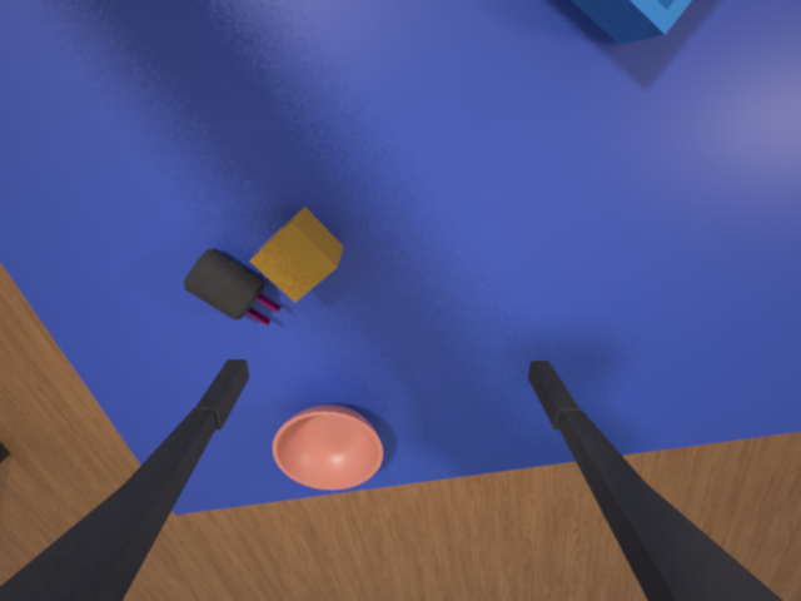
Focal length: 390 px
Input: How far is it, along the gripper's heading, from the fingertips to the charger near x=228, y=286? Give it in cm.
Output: It's 10.0 cm.
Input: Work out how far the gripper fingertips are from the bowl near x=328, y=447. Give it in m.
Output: 0.211 m in a straight line.
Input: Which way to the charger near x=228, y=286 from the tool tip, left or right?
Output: Confirmed: left.
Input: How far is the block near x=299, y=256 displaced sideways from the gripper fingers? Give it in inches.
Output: Around 1.9 in left.
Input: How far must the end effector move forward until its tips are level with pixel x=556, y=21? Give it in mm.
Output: Pixel x=556, y=21: 117 mm.
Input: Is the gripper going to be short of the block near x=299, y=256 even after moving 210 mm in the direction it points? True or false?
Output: False.
